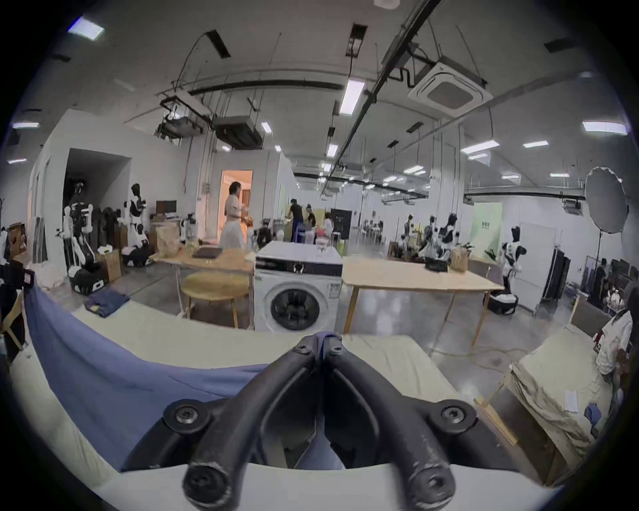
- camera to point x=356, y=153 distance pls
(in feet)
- ~27.4 feet
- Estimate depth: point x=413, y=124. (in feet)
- ~18.3 feet
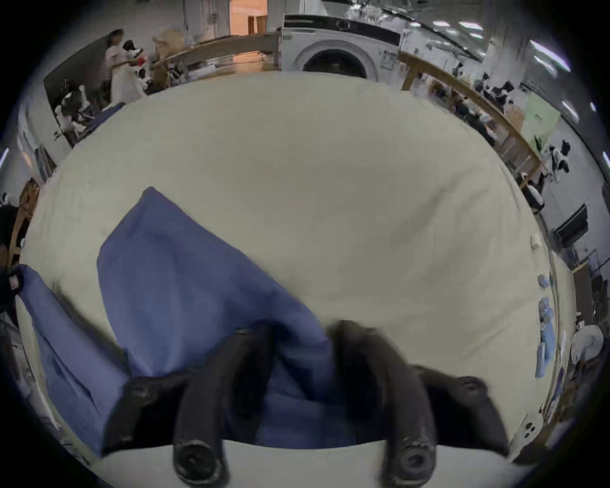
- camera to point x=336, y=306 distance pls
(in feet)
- ~0.4 feet
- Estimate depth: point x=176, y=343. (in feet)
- ~0.3 feet
